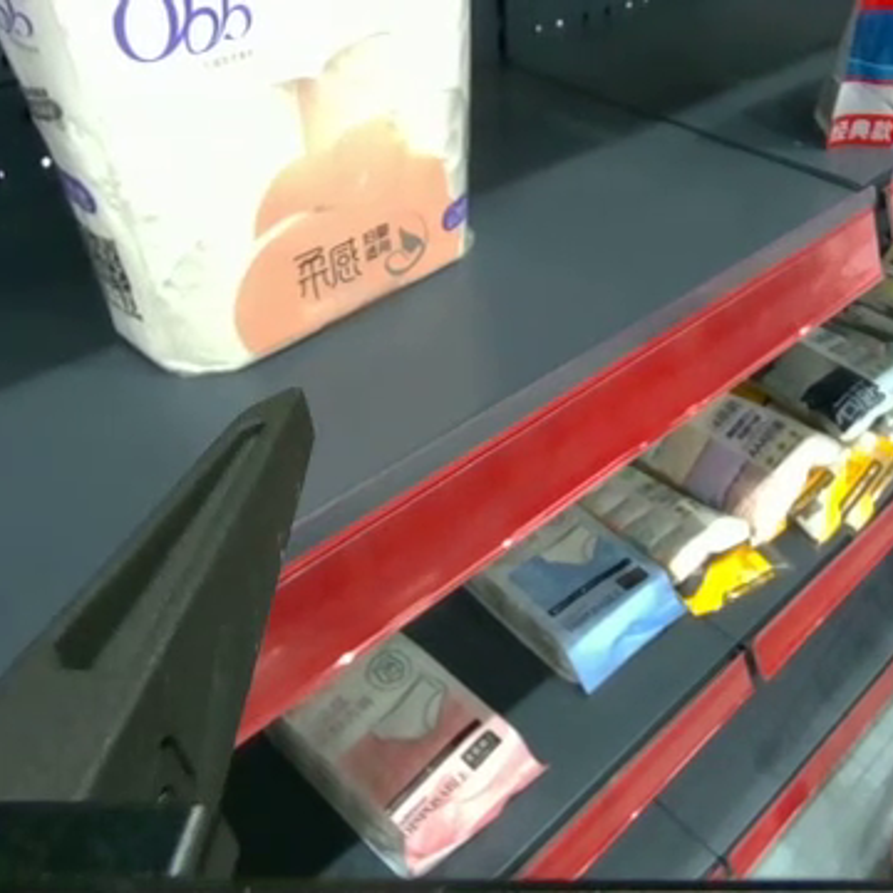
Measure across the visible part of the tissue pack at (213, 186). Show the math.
Physical size ≈ 15.2 cm
Opposite edges: (63, 186), (465, 186)
Size in pixels = 465 - 63 = 402 px
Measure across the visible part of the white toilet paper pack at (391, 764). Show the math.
Physical size ≈ 12.7 cm
Opposite edges: (341, 811), (468, 693)
Size in pixels = sqrt((468 - 341)^2 + (811 - 693)^2) = 173 px
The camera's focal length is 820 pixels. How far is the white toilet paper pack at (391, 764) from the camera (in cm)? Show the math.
Depth = focal length * physical size / size in pixels = 820 * 12.7 / 173 = 60.2 cm
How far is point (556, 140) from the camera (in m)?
0.49
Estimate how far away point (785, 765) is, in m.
1.06
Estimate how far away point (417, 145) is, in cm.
32.6
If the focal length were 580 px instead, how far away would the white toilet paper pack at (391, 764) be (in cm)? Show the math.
Depth = focal length * physical size / size in pixels = 580 * 12.7 / 173 = 42.6 cm
